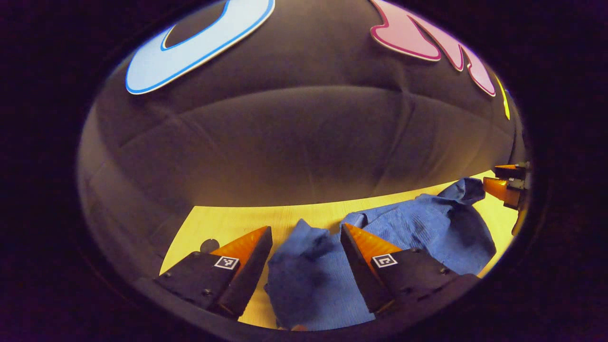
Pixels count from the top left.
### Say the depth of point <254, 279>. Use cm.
8.0 centimetres

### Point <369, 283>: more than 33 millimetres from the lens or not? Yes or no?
yes

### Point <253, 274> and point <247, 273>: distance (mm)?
14 millimetres

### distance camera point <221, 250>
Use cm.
8.7 centimetres

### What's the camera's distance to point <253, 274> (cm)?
8.0 centimetres

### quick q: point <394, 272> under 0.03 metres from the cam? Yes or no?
no

